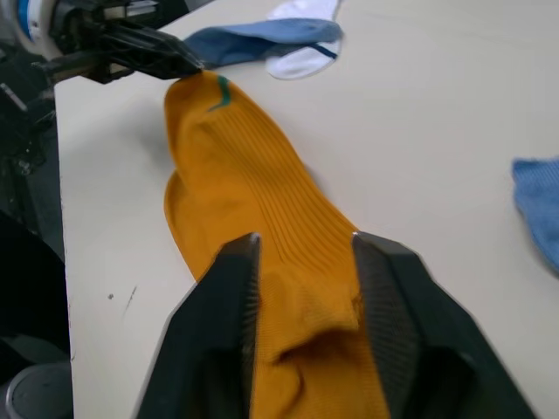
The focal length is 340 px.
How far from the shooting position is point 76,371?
0.19 m

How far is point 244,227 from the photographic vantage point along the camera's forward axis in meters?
0.21

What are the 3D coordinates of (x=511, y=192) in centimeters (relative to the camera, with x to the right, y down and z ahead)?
(12.9, -0.9, 18.9)

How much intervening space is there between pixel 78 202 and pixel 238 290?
0.970 ft

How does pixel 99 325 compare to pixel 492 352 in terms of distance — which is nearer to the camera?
pixel 492 352

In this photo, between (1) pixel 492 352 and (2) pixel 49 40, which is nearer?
(1) pixel 492 352

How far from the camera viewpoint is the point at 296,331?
0.14 metres

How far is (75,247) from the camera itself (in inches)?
10.38

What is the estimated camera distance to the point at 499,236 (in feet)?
0.57

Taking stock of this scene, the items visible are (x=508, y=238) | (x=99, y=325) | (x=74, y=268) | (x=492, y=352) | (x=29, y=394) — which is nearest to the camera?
(x=492, y=352)

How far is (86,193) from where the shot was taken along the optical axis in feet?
1.02

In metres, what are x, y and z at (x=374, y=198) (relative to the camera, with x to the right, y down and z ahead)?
(0.059, -0.006, 0.214)

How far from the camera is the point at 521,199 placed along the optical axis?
0.18 metres

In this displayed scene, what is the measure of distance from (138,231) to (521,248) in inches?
9.47

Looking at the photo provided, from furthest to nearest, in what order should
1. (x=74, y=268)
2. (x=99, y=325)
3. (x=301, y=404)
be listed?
(x=74, y=268), (x=99, y=325), (x=301, y=404)

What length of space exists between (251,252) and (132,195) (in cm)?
23.7

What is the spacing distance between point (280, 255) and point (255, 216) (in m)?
0.03

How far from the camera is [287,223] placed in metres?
0.20

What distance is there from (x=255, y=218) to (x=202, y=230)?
38 millimetres

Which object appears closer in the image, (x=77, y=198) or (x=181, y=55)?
(x=181, y=55)

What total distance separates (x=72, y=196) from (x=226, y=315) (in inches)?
12.27

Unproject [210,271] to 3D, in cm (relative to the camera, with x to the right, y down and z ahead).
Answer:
(-1.4, 1.3, 7.2)

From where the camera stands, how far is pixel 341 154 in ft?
0.81
